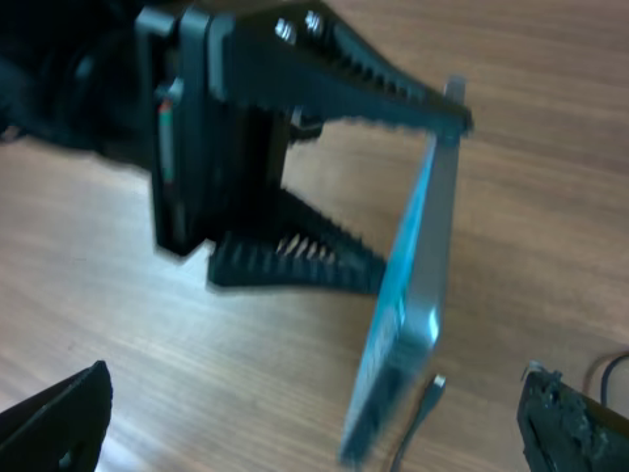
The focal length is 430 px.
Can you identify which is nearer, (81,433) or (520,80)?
(81,433)

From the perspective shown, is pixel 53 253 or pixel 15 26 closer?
pixel 15 26

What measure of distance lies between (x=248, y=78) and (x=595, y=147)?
1.321 feet

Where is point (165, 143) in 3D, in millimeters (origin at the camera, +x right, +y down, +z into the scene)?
(-53, -33, 153)

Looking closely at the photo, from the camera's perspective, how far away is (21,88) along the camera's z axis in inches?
6.76

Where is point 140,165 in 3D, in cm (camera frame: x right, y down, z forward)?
(-7.2, -2.9, 17.6)

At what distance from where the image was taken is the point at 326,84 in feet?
0.423

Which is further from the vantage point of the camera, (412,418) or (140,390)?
(140,390)

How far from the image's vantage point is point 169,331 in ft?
1.373

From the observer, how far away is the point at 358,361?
38.2cm

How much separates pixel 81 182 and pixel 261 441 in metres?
0.346

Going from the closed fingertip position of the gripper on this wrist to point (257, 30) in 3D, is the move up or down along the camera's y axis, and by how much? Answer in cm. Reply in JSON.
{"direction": "up", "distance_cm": 9.4}

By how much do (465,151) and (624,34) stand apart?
20.9cm

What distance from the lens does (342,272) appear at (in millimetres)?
181

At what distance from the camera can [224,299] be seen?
0.419m

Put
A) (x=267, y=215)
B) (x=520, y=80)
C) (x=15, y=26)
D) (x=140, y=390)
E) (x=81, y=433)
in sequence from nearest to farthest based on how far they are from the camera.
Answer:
(x=81, y=433) → (x=15, y=26) → (x=267, y=215) → (x=140, y=390) → (x=520, y=80)

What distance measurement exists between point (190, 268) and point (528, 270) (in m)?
0.324

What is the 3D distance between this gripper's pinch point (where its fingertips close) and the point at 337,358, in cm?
30.1

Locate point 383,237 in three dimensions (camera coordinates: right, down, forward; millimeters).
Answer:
(67, 2, 411)

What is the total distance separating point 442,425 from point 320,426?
4.09 inches

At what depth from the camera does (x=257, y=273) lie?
0.584 ft

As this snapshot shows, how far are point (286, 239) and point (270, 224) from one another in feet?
0.033

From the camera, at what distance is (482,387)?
0.360 meters

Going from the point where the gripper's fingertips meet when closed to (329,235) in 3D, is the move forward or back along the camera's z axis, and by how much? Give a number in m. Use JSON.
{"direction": "forward", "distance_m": 0.105}

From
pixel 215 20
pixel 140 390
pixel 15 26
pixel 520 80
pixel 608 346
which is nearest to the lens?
pixel 215 20

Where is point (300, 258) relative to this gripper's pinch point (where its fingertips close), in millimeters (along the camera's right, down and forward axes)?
(-6, -25, 89)

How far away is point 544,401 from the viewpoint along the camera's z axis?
0.280 ft
